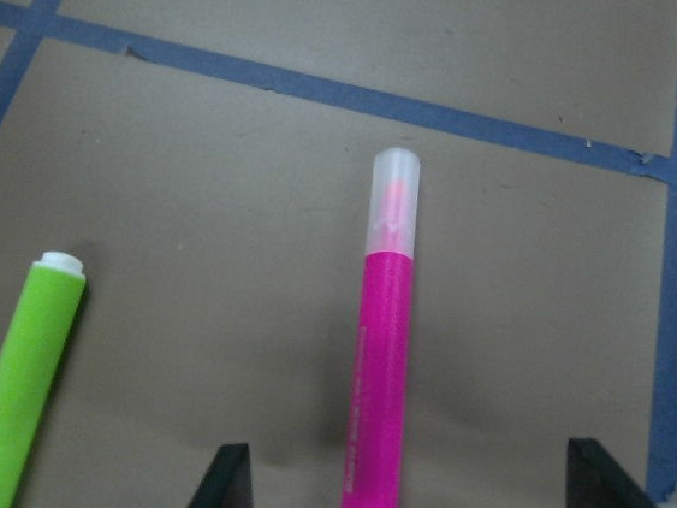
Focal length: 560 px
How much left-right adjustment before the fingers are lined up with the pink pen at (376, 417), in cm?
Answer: left 0.8 centimetres
